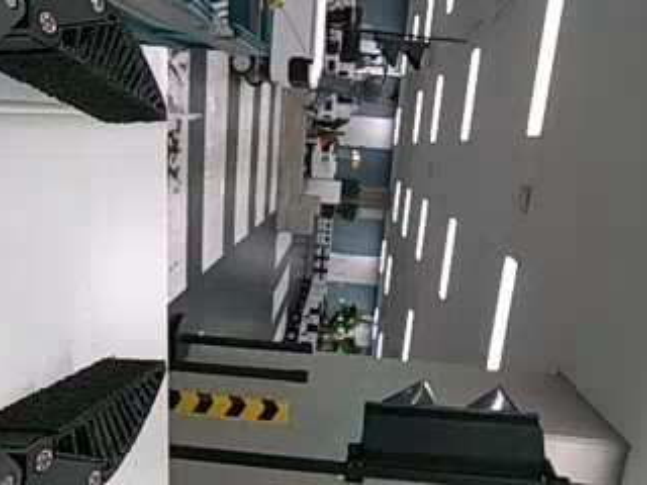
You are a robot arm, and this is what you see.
Question: i need the depth for the spot at pixel <605, 221>
Use metres. Reply in plain English.
Answer: The range from the camera to the spot at pixel <605, 221> is 2.78 metres.

Question: Find the depth of the spot at pixel <603, 399>. Use metres. Reply in plain English.
Answer: The spot at pixel <603, 399> sits 2.64 metres from the camera.

Question: is the spot at pixel <587, 269> closer than 2 metres to the camera
Return a boolean.
Answer: false

Question: Range to the spot at pixel <174, 316>? Use metres. Reply in plain English.
Answer: The picture puts the spot at pixel <174, 316> at a depth of 2.79 metres.

